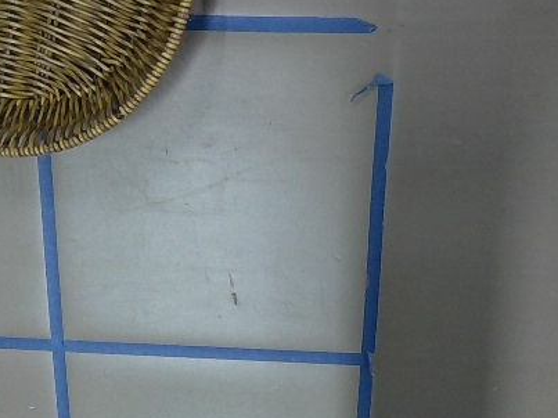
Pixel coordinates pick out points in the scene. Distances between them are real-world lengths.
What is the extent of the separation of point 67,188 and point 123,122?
0.202 ft

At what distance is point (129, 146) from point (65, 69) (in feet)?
0.200

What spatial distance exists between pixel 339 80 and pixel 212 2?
3.67 inches

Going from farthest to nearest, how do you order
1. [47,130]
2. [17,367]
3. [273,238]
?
[17,367]
[273,238]
[47,130]

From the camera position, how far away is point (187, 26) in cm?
41.8

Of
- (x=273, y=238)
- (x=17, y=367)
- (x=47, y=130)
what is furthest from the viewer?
(x=17, y=367)

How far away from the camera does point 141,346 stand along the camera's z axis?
46.4 cm

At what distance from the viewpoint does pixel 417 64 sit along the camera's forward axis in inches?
16.20

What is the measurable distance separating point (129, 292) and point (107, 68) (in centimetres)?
15.3

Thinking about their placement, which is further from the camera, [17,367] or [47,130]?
[17,367]

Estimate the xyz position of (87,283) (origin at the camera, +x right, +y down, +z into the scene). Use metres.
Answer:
(-0.135, 0.053, 0.458)

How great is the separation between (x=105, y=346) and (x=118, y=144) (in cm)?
14.7

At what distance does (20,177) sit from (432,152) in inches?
10.92

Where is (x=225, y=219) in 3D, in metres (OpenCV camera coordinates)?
(-0.037, 0.007, 0.441)

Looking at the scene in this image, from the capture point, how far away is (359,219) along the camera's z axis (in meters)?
0.433

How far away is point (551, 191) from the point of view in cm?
41.9

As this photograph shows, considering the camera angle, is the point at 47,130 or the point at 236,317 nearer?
the point at 47,130

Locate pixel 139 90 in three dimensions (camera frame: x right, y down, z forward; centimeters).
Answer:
(-8.3, -7.0, 39.2)

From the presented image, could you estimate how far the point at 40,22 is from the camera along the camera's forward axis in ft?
1.369

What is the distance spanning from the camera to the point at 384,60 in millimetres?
413

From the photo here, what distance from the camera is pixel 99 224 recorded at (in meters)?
0.449

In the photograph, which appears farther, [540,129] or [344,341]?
[344,341]

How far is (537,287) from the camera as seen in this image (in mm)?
432
